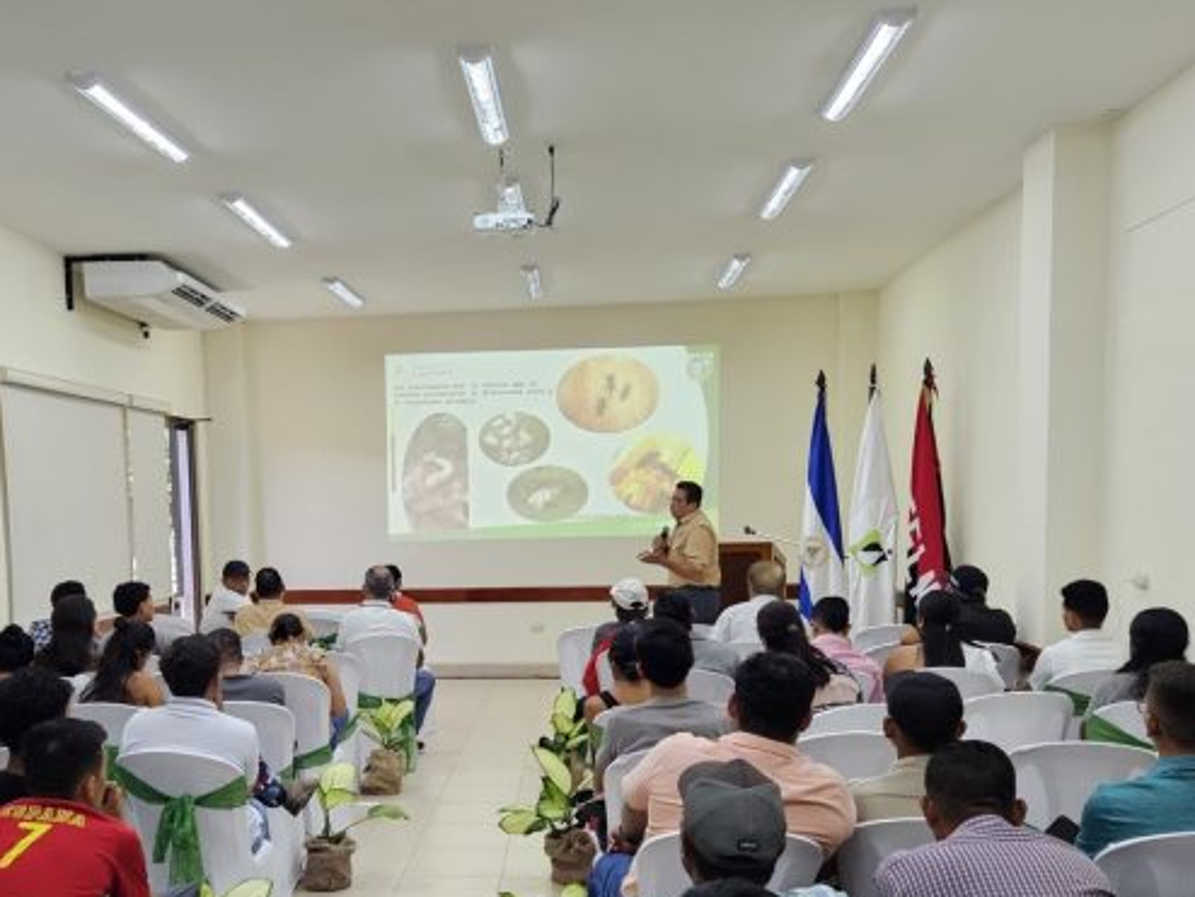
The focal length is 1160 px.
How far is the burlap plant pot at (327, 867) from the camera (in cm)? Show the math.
Opposite edges: (328, 836), (328, 893)
Real size ≈ 23.5 cm
Apparent size = 893 - 836 = 57 px
Depth = focal length · real size / apparent size = 1160 · 23.5 / 57 = 478.2 cm
